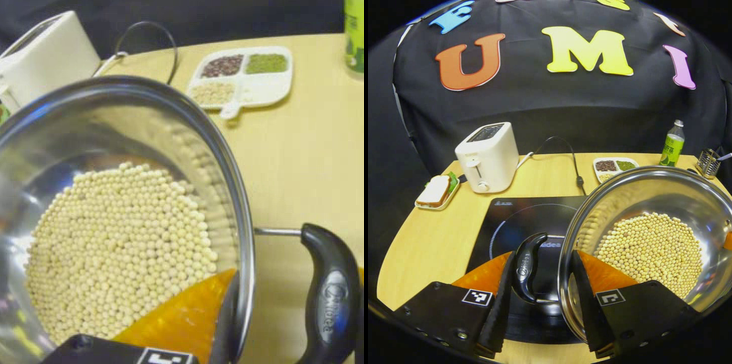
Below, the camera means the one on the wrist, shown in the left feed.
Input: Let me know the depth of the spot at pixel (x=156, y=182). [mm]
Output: That's 241 millimeters.
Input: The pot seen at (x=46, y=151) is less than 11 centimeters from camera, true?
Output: no
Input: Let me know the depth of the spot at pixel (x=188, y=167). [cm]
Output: Looks like 21.6 centimeters.
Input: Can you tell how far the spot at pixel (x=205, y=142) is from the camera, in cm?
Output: Somewhere near 17.1 centimeters.
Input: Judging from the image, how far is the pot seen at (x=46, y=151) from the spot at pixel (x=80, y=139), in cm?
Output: Estimated: 3.7 centimeters.
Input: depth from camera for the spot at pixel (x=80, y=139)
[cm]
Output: The camera is 26.0 centimeters from the spot at pixel (x=80, y=139).
